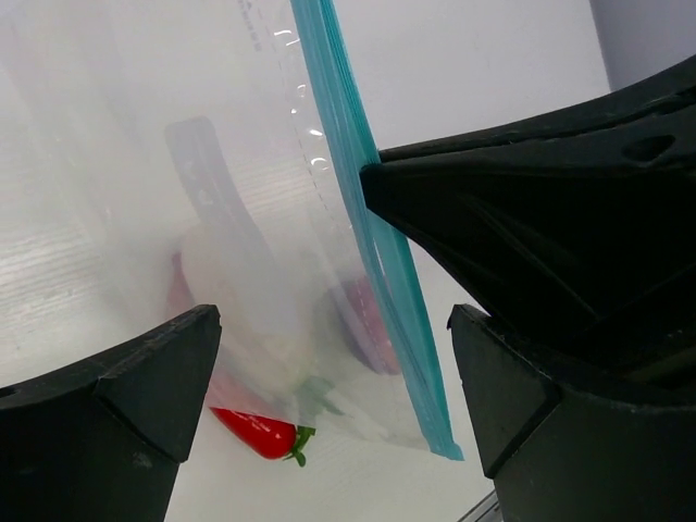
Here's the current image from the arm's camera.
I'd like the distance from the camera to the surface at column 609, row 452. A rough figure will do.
About 6cm.
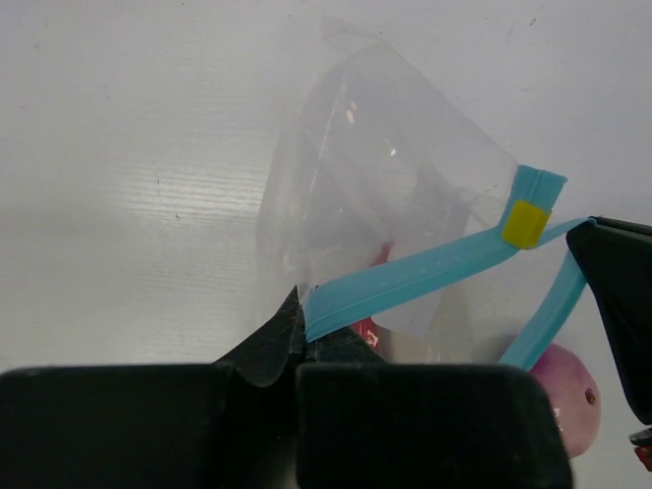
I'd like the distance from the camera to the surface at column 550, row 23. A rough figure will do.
About 30cm.
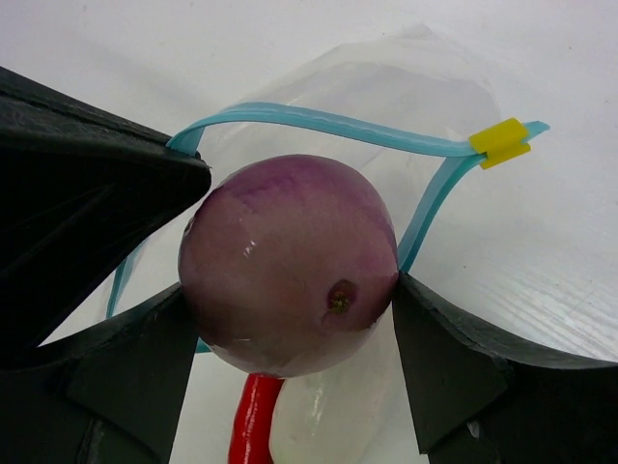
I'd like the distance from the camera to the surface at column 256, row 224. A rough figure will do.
About 11cm.
